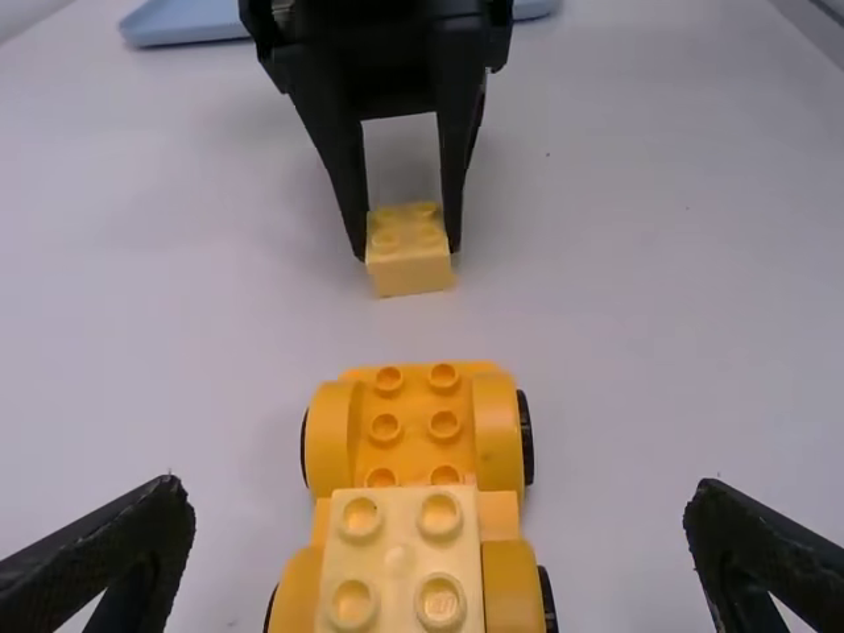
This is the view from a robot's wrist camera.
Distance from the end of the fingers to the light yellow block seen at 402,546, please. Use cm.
roughly 1.5 centimeters
